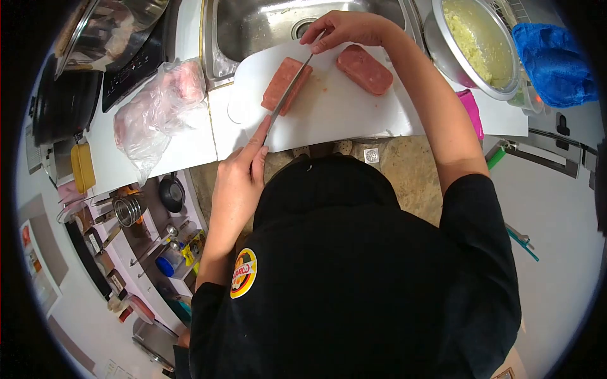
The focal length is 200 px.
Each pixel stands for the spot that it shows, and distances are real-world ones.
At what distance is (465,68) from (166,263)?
163.7cm

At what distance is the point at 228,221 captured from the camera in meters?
0.238

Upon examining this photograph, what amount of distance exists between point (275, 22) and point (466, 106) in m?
0.553

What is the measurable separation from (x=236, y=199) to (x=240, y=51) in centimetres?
42.6

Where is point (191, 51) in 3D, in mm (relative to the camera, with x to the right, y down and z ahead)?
(-260, -291, 284)

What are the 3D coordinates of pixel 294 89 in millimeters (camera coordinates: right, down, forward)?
(-26, -146, 266)

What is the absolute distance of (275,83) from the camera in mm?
262

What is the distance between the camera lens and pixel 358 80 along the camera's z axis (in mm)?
280

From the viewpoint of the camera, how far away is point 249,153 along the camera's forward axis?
0.784 ft

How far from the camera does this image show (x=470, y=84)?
23.2 centimetres

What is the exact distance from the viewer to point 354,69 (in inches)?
10.37

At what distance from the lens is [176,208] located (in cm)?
127.7

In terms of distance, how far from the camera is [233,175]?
22.8 centimetres

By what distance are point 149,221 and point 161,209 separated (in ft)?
1.268

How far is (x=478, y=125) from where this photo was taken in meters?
0.297

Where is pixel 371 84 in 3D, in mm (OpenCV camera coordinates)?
(96, -164, 272)
